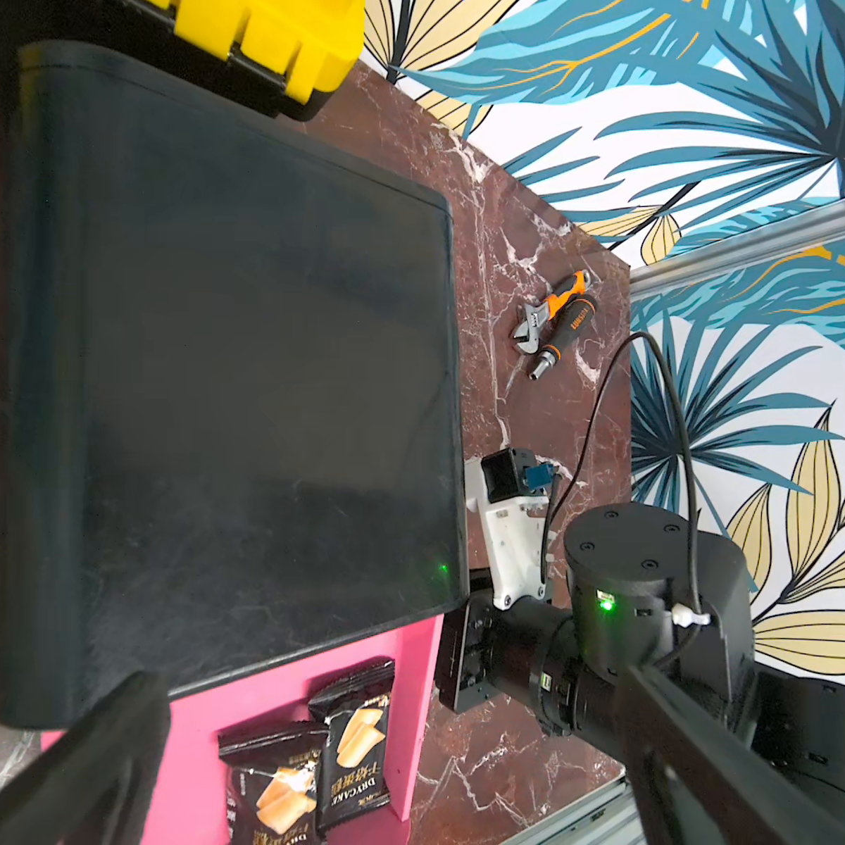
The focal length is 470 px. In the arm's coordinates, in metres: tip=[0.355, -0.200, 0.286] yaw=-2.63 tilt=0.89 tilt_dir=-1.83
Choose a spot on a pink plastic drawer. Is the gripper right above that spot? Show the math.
Pink plastic drawer: at (188, 796)
Spot straight below the gripper: (226, 608)
Gap right in the picture ≈ 0.017 m (measured parallel to the ground, though from here the point appears left of the landing spot)
Gap up in the picture ≈ -0.096 m
Picture right, in the arm's axes = (cos(yaw), sin(yaw)) = (cos(-2.63), sin(-2.63)) = (-0.872, -0.490)
Picture up, in the arm's axes = (-sin(yaw), cos(yaw)) = (0.490, -0.872)
Move = gap right * picture right + gap up * picture up = 0.017 * (-0.872, -0.490) + (-0.096) * (0.490, -0.872) = (-0.062, 0.075) m
Target = tip + move = (0.355, -0.200) + (-0.062, 0.075) = (0.293, -0.125) m
Length of the move = sqrt((-0.062)^2 + 0.075^2) = 0.097 m
Lined up (within 0.02 m)? 0.097 >= 0.02, so no
